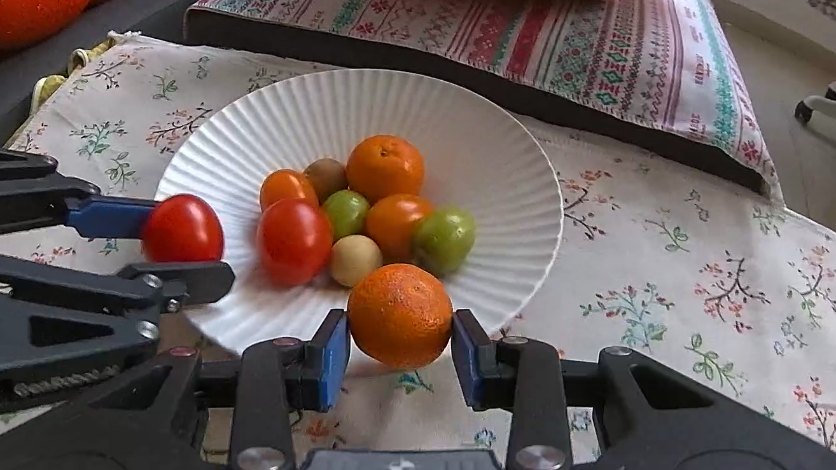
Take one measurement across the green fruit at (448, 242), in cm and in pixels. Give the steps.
True span ≈ 2.7 cm
Endpoints: (418, 224), (467, 253)
Apparent span = √((467 - 418)² + (253 - 224)²) = 57 px
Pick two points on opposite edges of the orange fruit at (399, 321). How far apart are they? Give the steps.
True span ≈ 3.2 cm
Endpoints: (399, 264), (399, 368)
Apparent span = 368 - 264 = 104 px
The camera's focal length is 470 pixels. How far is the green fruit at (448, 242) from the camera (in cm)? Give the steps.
Depth = focal length · true span / apparent span = 470 · 2.7 / 57 = 22.3 cm
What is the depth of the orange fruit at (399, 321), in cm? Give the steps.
Depth = focal length · true span / apparent span = 470 · 3.2 / 104 = 14.5 cm
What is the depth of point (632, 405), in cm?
6.7
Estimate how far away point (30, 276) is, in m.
0.11
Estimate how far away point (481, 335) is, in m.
0.11
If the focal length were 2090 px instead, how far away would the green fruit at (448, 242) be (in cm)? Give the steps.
Depth = focal length · true span / apparent span = 2090 · 2.7 / 57 = 99.0 cm
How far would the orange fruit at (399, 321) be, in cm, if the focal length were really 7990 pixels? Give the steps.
Depth = focal length · true span / apparent span = 7990 · 3.2 / 104 = 245.8 cm
